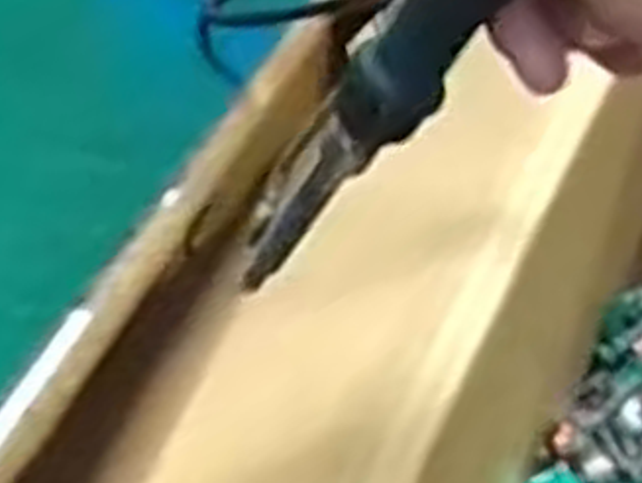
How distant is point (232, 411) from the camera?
0.46 metres

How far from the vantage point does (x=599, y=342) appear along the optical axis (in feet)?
2.60

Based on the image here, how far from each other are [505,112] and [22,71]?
0.556 ft

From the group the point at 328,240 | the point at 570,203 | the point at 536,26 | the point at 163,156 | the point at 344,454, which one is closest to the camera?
the point at 536,26

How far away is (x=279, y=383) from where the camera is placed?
0.46 m

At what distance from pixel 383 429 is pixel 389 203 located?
130 mm

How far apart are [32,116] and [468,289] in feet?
0.48

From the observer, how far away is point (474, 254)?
462mm

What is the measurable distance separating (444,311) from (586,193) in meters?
0.28

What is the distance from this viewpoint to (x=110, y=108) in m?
0.47

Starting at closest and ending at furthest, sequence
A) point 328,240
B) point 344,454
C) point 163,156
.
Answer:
point 344,454, point 163,156, point 328,240

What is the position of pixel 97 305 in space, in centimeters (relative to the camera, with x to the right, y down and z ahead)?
(-5.7, 1.6, 38.2)

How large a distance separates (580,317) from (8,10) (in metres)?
0.34

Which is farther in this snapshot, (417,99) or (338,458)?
(338,458)

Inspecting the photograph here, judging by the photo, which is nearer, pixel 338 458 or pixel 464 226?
pixel 338 458

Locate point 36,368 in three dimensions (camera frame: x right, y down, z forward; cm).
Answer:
(-6.8, 3.0, 35.7)

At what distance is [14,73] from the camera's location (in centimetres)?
48.6

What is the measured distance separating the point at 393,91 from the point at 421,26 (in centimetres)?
1.6

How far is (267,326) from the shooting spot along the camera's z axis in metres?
0.50

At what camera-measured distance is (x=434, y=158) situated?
1.733 feet

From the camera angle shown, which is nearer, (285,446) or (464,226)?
(285,446)

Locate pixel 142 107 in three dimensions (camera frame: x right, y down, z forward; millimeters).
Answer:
(-57, -43, 473)

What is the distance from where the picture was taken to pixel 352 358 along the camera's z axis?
17.86 inches
